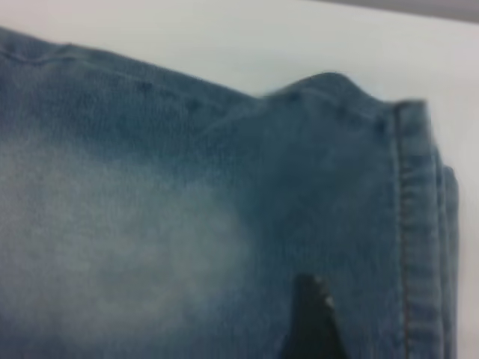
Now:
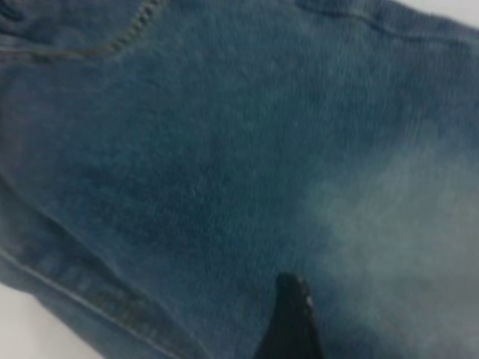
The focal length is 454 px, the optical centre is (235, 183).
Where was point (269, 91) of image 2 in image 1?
out of view
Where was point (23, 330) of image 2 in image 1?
out of view
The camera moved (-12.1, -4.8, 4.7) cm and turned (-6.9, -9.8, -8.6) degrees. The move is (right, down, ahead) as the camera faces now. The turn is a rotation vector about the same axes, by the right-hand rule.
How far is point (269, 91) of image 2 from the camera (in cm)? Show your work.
Match in image 1: out of view, so can't triangulate
Depth by eye ≈ 25.7 cm
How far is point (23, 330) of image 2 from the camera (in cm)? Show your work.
Match in image 1: out of view, so can't triangulate
Depth by eye ≈ 23.7 cm
